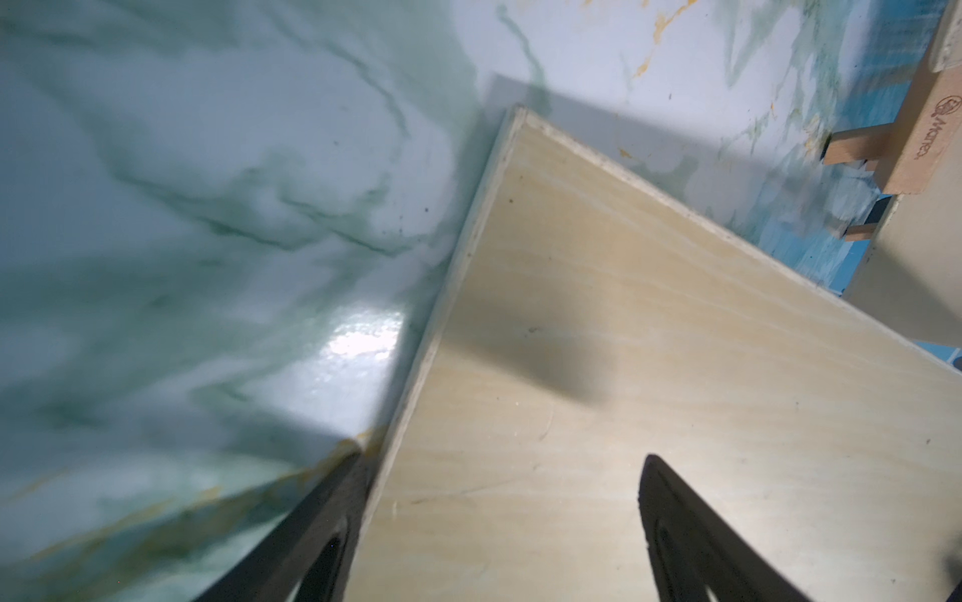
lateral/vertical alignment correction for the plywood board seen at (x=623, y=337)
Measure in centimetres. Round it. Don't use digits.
five centimetres right; two centimetres up
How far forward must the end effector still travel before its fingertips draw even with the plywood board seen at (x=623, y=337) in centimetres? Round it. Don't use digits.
four centimetres
